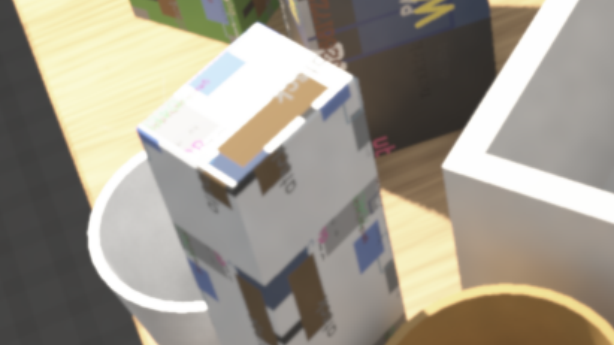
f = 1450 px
Question: Quick one: depth of the box at [287, 256]? (Unit: mm) Roughly is fine. Reply in plain English.
Answer: From the look of it, the box at [287, 256] is 378mm from the camera.

Question: depth from camera for the spot at [554, 0]
(Unit: mm) Roughly is fine. Reply in plain English.
Answer: The camera is separated from the spot at [554, 0] by 469mm.

Question: What's the depth to the spot at [298, 42]? (Unit: mm) Roughly is fine. Reply in plain English.
Answer: The camera sees the spot at [298, 42] at a depth of 591mm.

Question: What's the depth to the spot at [487, 306]? (Unit: mm) Roughly is fine. Reply in plain English.
Answer: The camera sees the spot at [487, 306] at a depth of 433mm.

